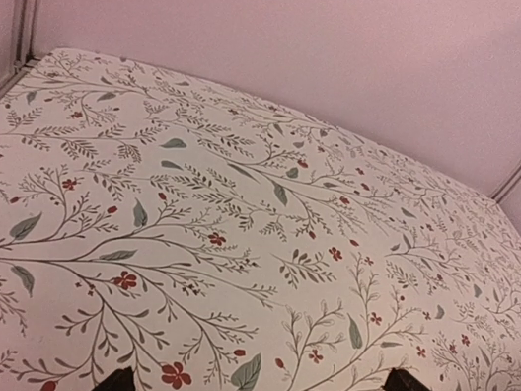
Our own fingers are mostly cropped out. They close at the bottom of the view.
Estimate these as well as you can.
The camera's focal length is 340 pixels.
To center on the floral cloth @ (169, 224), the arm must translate left.
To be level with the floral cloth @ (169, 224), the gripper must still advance 18.5 centimeters.
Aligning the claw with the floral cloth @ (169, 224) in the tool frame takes 7.7 centimeters to the left and 3.5 centimeters down.
